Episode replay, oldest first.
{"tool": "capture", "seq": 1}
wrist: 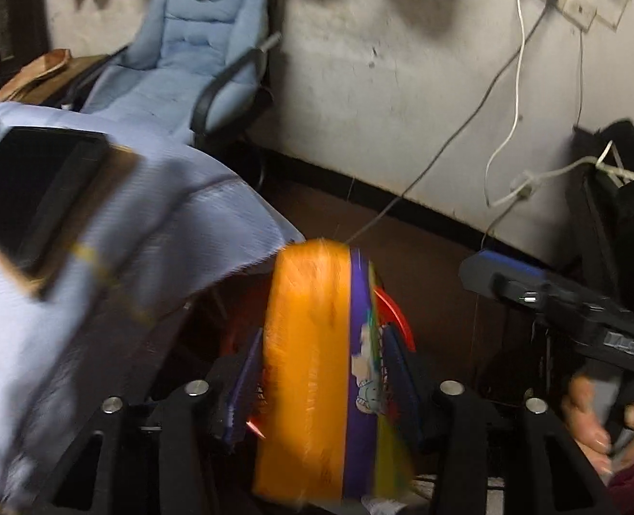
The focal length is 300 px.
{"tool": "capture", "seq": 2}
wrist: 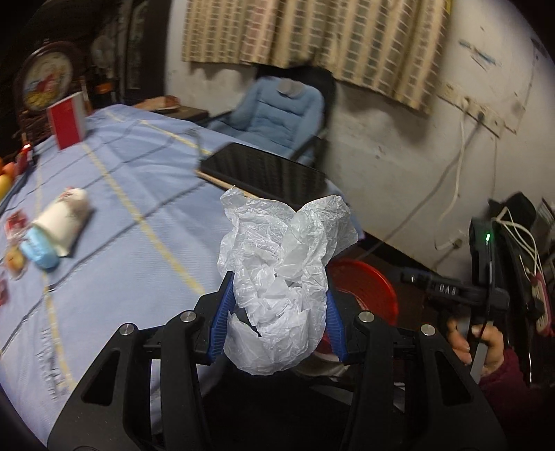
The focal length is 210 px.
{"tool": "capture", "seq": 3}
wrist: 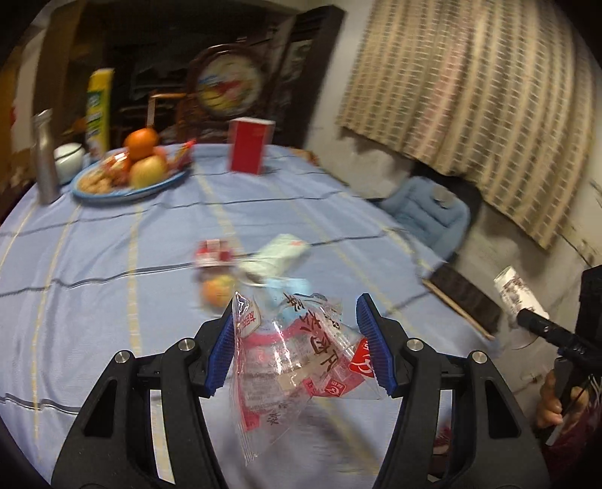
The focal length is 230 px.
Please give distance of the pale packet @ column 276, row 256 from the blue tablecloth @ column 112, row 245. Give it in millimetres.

241 mm

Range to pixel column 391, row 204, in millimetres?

1062 mm

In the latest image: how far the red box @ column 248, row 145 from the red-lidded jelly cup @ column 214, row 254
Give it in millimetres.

378 mm

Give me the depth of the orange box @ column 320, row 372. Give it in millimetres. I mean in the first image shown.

99 mm

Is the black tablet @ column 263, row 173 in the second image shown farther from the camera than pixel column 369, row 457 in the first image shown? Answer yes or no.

yes

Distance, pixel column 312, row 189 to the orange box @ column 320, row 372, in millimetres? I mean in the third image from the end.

1001 mm

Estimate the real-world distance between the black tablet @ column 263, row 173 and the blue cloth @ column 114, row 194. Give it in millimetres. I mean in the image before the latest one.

205 mm

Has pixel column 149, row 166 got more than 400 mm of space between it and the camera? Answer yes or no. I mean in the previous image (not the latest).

no

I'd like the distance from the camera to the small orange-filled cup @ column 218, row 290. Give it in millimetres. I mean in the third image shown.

217 mm

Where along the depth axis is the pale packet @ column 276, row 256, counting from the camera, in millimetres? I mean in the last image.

288 mm

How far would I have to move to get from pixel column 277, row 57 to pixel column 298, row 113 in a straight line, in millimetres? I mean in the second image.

282 mm

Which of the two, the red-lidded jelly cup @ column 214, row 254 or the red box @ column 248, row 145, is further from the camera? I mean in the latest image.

the red box

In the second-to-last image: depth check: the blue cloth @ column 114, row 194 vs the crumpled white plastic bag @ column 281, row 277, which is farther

the blue cloth

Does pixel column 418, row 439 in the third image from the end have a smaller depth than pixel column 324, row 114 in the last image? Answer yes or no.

yes

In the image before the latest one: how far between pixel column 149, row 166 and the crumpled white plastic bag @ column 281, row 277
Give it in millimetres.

281 mm

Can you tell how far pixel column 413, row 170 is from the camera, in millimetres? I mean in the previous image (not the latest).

786 mm

